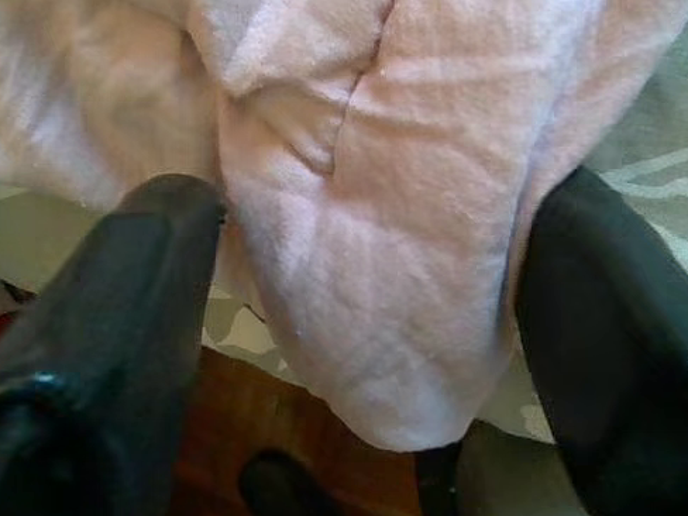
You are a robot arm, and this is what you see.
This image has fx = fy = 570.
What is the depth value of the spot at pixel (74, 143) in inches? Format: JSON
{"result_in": 4.7}
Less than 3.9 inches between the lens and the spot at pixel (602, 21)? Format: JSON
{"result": true}
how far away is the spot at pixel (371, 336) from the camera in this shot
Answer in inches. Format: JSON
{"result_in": 3.6}
